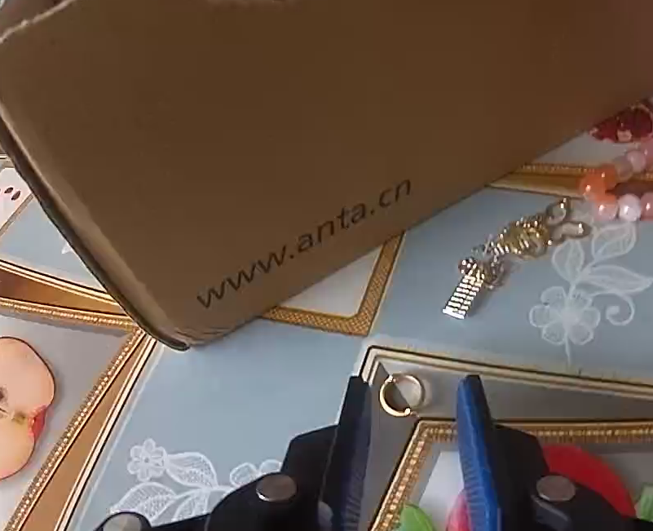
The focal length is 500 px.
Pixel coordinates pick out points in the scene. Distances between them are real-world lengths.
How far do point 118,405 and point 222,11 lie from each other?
0.126 m

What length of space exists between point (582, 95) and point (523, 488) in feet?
0.519

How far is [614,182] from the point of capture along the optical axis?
16.4 cm

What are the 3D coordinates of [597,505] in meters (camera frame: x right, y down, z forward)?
(0.043, 0.040, 0.066)

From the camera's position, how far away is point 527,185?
0.582 ft

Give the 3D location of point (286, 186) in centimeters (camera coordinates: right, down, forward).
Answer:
(-1.1, -2.1, 13.5)

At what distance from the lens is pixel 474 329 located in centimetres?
14.6

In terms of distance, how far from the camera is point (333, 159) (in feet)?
0.447

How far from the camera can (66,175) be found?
10.1 centimetres

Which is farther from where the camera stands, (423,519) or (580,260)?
(580,260)

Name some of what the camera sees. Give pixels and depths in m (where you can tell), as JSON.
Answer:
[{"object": "chain pendant", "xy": [500, 256]}, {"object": "cardboard box", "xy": [358, 109], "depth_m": 0.129}, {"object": "small gold ring", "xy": [403, 396]}]

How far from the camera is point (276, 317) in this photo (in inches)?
6.48

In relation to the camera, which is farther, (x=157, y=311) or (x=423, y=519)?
(x=157, y=311)

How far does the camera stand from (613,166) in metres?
0.165

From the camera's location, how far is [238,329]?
6.49 inches

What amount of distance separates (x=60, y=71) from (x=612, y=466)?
16.0 cm

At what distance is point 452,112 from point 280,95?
5.9 cm

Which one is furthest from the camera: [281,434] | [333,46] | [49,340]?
[49,340]
